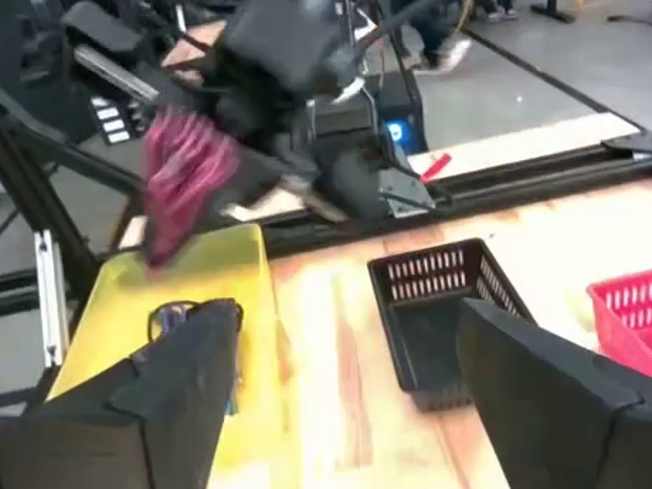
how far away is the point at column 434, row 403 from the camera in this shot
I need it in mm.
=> 351 mm.
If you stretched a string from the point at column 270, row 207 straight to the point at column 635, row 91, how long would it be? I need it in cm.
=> 273.6 cm.
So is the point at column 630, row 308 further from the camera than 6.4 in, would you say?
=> Yes.
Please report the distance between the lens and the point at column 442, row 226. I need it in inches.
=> 21.9 in.
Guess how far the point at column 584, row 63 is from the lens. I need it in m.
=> 3.052 m.
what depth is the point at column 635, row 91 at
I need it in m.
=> 2.570 m.
